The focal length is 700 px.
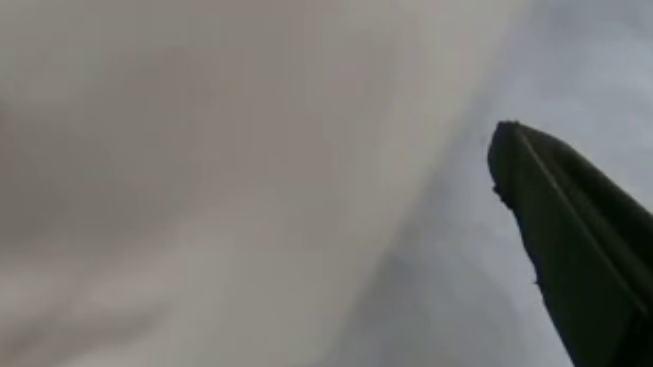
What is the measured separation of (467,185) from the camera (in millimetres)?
694

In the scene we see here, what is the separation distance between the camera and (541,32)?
2.351 ft

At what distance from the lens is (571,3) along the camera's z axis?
2.352 ft

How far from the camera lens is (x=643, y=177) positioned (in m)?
0.686

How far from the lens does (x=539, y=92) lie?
708 millimetres

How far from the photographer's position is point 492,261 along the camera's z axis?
0.689 m

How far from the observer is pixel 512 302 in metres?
0.680

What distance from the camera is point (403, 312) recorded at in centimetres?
69.8
